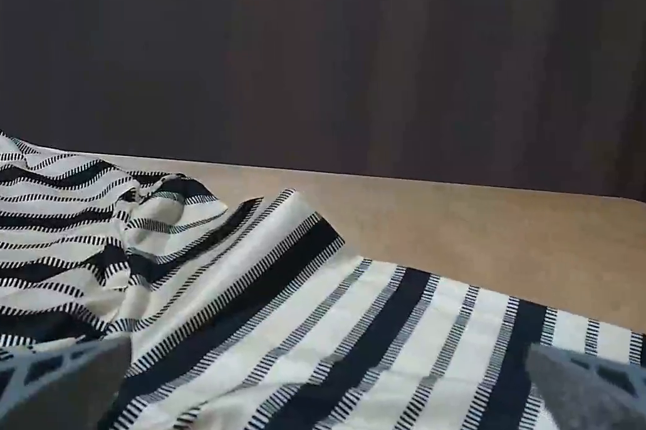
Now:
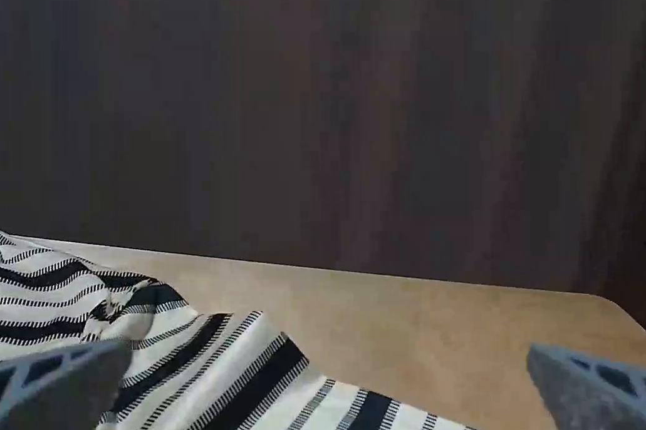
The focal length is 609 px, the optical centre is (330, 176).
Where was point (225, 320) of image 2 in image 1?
[258, 202]
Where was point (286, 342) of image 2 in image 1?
[321, 221]
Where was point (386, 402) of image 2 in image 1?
[426, 277]
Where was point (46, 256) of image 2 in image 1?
[72, 160]
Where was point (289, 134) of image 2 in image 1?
[308, 78]
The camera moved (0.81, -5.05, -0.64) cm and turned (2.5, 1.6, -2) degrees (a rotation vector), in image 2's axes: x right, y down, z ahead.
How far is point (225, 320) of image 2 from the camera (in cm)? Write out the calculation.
Match in image 1: (258, 202)
Lens distortion: small
Corrected for the turn = (258, 202) rotated by (-2.5, -1.6, 2) degrees = (239, 226)
Shift in y = 226 − 320 = -94 px
Pixels from centre = 226 − 176 = 50 px
Depth = (focal length × move down − pixels from centre × move ahead) / shift = (609 × (-5.05) − 50 × (-0.64)) / (-94) = (-3075.45 − (-32)) / (-94) = -3043.45 / (-94) = 32.4 cm
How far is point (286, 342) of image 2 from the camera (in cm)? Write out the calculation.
Match in image 1: (321, 221)
Lens distortion: small
Corrected for the turn = (321, 221) rotated by (-2.5, -1.6, 2) degrees = (302, 247)
Shift in y = 247 − 342 = -95 px
Pixels from centre = 247 − 176 = 71 px
Depth = (focal length × move down − pixels from centre × move ahead) / shift = (609 × (-5.05) − 71 × (-0.64)) / (-95) = (-3075.45 − (-45.44)) / (-95) = -3030.01 / (-95) = 31.9 cm
